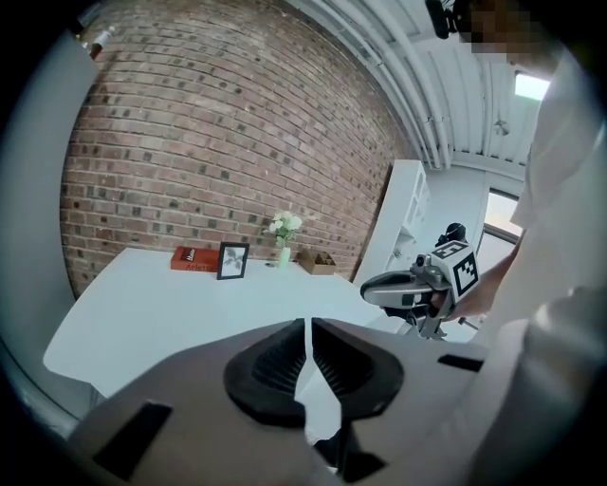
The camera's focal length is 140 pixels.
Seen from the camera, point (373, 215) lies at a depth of 54in.
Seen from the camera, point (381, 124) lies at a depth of 40in.
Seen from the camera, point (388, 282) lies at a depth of 9in.
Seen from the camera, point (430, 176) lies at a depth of 70in.
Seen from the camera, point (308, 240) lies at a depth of 39in.
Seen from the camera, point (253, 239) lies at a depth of 30in.
